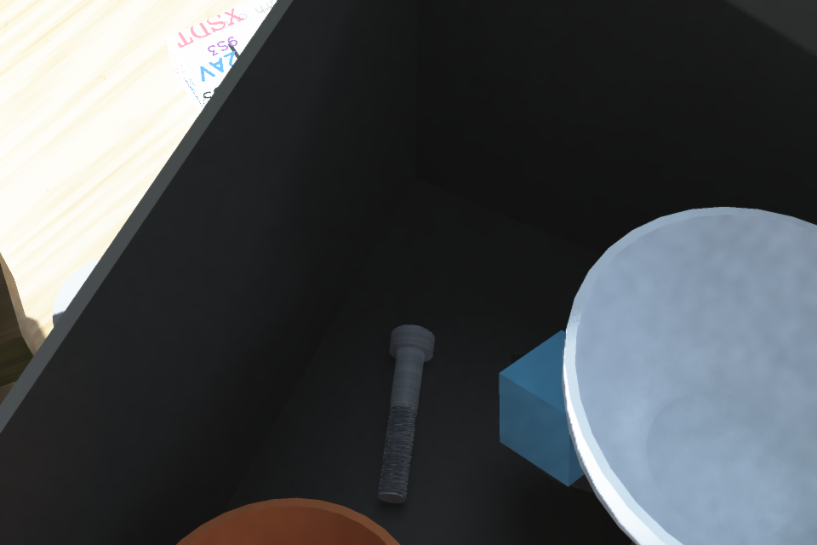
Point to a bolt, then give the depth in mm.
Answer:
(403, 408), 551 mm

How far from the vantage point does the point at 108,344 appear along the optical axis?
369 millimetres

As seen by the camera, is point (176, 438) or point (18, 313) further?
point (18, 313)

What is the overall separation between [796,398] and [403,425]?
0.558 ft

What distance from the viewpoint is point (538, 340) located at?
0.582 m

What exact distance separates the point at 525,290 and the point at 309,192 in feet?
0.480

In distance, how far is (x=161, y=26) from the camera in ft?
2.192

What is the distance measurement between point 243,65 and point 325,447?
8.65 inches

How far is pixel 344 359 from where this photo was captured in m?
0.577

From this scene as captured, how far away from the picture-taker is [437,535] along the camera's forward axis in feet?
1.773

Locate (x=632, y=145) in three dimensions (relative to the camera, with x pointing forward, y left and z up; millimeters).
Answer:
(525, -87, 50)

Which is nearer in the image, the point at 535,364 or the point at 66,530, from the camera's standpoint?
the point at 66,530

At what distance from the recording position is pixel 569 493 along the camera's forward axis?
1.801 ft

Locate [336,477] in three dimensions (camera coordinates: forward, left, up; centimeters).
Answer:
(55.2, 2.9, -8.4)

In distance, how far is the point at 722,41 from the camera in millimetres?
454

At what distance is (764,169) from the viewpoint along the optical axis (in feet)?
1.641

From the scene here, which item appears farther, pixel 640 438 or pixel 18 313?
pixel 18 313

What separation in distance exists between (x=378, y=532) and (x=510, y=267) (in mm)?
208
